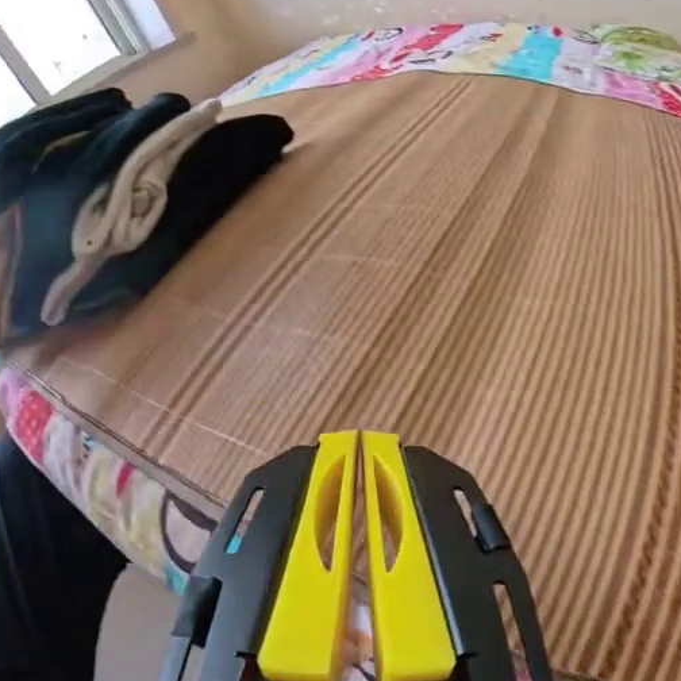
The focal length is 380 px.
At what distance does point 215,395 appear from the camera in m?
0.265

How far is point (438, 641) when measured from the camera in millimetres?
51

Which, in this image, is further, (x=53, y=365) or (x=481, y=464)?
(x=53, y=365)

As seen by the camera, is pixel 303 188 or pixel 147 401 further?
pixel 303 188

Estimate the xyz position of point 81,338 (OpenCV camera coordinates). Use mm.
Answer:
(-299, -19, 392)

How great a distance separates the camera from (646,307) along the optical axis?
0.720 ft

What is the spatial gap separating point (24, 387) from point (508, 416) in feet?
1.731

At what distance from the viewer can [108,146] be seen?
1.244 feet

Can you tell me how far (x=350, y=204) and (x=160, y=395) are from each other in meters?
0.253

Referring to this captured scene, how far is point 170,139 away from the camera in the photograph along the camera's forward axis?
41.9cm

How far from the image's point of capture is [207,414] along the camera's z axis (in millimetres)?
255

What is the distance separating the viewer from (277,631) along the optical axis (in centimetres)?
5.3

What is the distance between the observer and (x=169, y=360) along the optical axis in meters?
0.306

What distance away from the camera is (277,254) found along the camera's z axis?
359 millimetres

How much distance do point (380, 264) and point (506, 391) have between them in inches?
5.84

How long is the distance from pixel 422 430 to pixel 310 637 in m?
0.160

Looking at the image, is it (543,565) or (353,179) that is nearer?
(543,565)

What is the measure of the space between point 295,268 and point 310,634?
30.6cm

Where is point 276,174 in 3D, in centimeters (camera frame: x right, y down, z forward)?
(-8.3, -22.0, 48.8)

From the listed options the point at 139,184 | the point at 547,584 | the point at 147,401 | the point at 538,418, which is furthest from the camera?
the point at 139,184

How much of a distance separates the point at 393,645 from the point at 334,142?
56.3 cm

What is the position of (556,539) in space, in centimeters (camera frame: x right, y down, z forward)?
(10.4, 8.9, 14.5)

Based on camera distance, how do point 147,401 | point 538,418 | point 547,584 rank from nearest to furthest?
point 547,584
point 538,418
point 147,401
